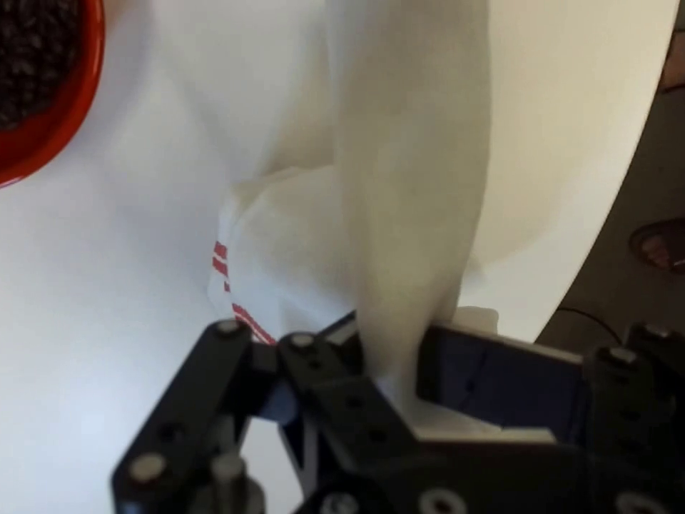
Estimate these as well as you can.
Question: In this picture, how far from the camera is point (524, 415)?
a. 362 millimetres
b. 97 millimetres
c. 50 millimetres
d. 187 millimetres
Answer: b.

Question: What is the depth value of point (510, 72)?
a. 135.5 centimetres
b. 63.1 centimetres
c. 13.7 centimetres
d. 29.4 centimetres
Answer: d.

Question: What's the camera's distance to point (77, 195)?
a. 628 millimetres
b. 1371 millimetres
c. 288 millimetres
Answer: c.

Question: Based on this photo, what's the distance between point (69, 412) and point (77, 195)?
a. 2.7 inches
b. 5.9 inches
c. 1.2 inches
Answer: b.

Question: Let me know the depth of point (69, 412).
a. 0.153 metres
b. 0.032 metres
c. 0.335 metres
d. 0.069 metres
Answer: c.

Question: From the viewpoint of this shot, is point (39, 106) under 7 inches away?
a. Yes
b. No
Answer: b.

